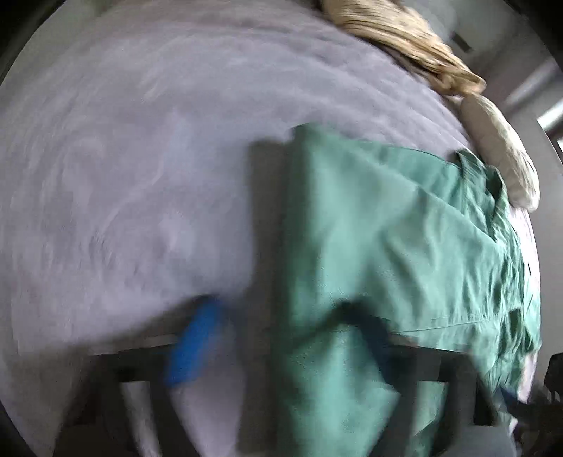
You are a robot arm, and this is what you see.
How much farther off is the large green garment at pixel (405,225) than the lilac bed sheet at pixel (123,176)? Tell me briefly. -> 37 mm more distance.
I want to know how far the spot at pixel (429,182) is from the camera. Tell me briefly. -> 155 mm, roughly.
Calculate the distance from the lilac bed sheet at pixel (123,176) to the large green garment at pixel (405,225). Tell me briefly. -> It comes to 186 mm.
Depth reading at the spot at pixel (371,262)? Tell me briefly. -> Estimated at 118 mm.
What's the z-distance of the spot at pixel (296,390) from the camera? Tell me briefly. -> It's about 86 mm away.
